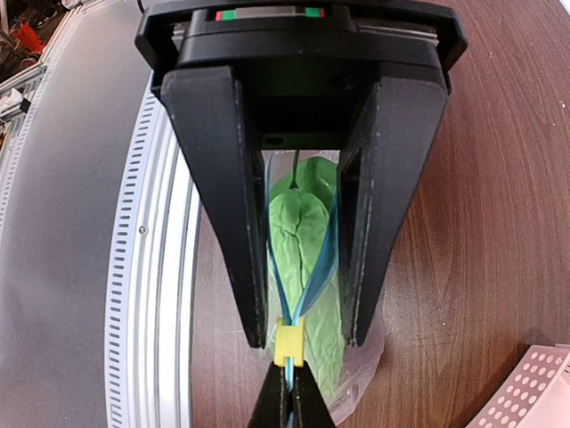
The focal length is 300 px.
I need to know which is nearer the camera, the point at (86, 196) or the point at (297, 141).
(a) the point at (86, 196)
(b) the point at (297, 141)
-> b
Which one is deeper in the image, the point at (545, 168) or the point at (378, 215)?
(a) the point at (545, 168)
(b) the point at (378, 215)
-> a
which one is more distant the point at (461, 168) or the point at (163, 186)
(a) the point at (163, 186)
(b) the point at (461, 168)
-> a
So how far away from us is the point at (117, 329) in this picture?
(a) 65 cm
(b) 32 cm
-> b
